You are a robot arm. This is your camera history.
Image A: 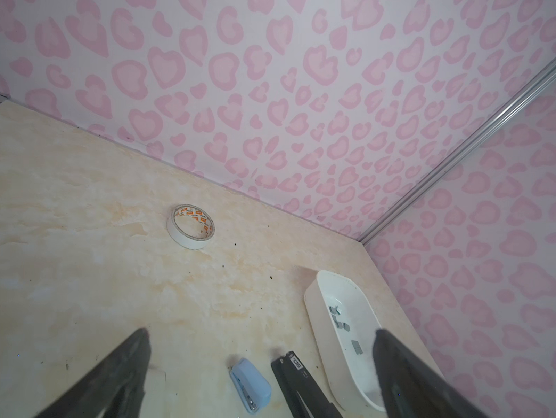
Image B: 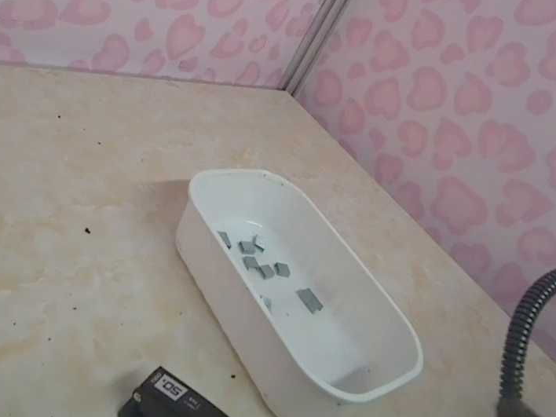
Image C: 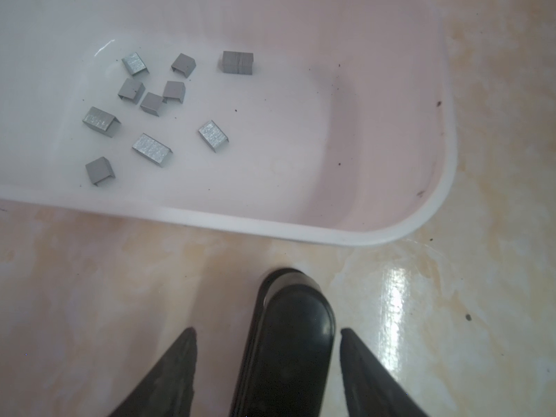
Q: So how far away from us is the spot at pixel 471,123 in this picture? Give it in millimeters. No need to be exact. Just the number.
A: 193
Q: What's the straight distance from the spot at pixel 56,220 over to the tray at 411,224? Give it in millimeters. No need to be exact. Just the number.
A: 204
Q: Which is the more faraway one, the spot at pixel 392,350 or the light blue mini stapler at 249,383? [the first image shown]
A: light blue mini stapler at 249,383
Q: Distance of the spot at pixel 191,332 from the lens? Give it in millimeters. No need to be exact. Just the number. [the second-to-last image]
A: 469
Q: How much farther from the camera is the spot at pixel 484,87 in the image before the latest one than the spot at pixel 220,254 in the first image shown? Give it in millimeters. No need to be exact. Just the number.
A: 371
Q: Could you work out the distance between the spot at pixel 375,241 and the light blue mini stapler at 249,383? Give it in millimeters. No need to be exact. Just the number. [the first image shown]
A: 841
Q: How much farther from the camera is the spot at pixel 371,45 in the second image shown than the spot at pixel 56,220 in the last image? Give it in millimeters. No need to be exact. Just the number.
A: 803
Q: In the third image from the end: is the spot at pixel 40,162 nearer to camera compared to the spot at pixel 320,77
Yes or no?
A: yes
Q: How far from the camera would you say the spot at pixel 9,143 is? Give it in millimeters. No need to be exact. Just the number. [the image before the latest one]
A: 506
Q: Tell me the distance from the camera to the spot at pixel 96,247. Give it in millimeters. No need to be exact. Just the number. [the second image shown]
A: 476
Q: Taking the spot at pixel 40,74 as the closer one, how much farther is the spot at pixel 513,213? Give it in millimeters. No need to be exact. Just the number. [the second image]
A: 232
